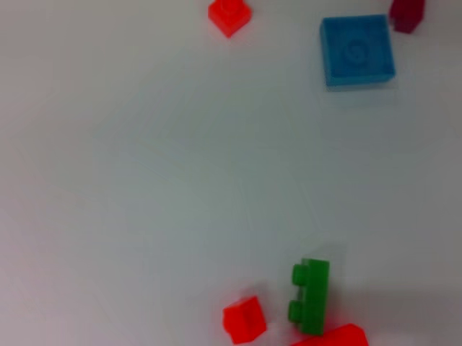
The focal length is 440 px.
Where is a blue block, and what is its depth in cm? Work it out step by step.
Location: (356, 50)
Endpoints: (354, 16), (360, 85)
Span in pixels = sqrt((360 - 354)^2 + (85 - 16)^2) = 69 px
True span: about 3.4 cm
Distance = focal length * true span / span in pixels = 440 * 3.4 / 69 = 21.7 cm
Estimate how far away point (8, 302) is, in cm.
19.7
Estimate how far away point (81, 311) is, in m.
0.198
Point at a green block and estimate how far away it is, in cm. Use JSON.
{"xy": [310, 295], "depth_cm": 18.9}
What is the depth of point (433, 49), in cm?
22.9
